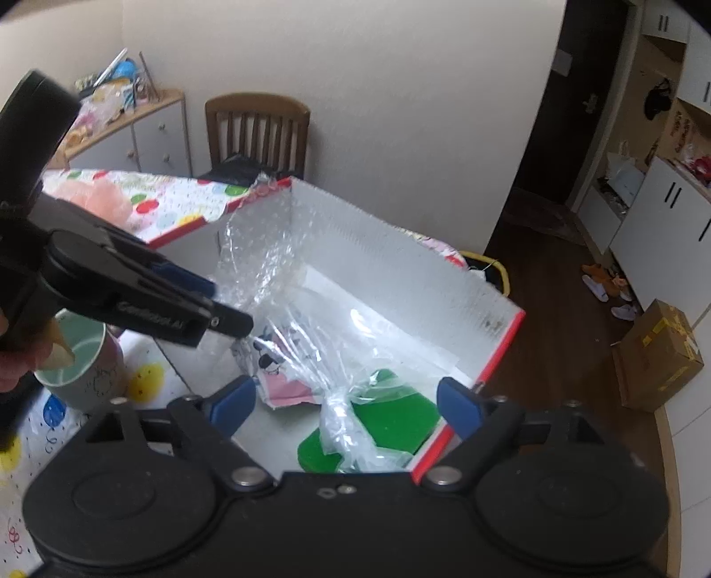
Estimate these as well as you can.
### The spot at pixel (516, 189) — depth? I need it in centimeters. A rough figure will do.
238 centimeters or so.

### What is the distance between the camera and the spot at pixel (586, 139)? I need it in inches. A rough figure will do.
The spot at pixel (586, 139) sits about 77 inches away.

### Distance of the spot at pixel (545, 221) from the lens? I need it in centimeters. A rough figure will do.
Somewhere near 216 centimeters.

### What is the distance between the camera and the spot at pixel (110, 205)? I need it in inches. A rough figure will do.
It's about 14 inches away.

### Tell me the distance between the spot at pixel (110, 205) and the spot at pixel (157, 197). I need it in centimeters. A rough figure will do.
About 14 centimeters, straight-line.

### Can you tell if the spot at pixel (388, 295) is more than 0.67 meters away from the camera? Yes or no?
No.

